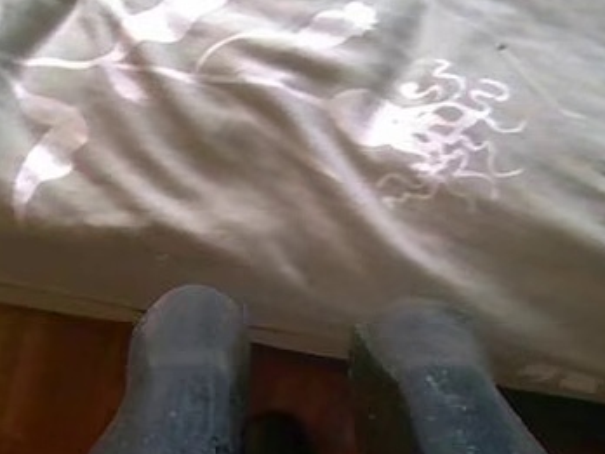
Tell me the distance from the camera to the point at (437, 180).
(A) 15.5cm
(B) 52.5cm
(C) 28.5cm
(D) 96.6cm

C

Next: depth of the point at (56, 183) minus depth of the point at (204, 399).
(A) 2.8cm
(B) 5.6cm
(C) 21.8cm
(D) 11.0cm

C

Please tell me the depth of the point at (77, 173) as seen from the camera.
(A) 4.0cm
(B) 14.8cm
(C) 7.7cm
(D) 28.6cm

D

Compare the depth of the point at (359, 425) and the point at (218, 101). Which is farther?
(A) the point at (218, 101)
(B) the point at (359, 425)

A

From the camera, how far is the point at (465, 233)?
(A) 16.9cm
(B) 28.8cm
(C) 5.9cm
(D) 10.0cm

B

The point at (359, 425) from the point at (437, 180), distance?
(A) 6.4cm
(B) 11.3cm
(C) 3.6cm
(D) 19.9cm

D

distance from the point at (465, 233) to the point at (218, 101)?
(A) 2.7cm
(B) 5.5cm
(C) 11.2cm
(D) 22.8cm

C

